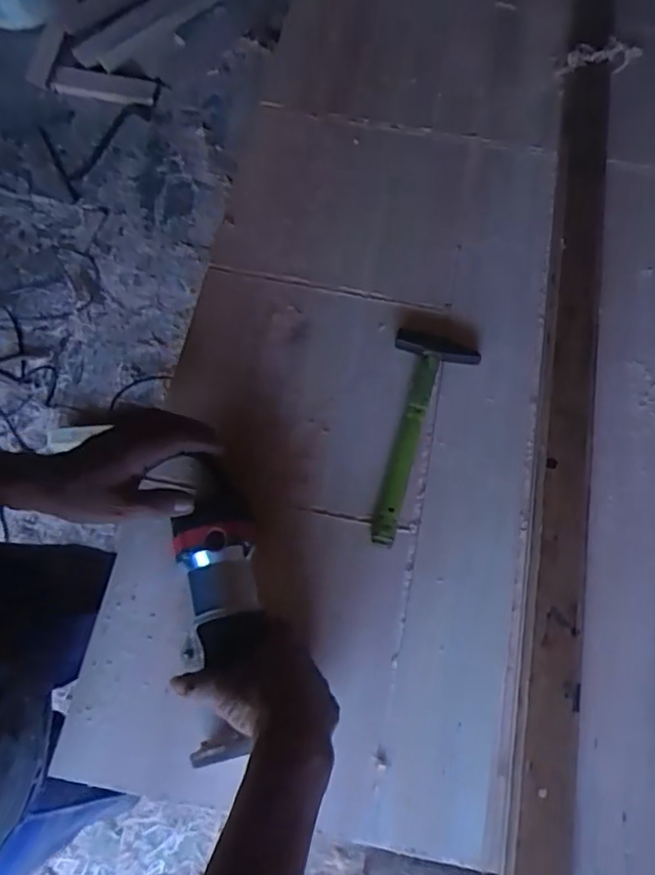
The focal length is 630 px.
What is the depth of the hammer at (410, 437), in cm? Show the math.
Edge pixels: (419, 331), (390, 545)
True size parallel to the image plane ≈ 22.6 cm
Apparent size = sqrt((419 - 390)^2 + (545 - 331)^2) = 216 px
Depth = focal length * true size / apparent size = 630 * 22.6 / 216 = 65.9 cm
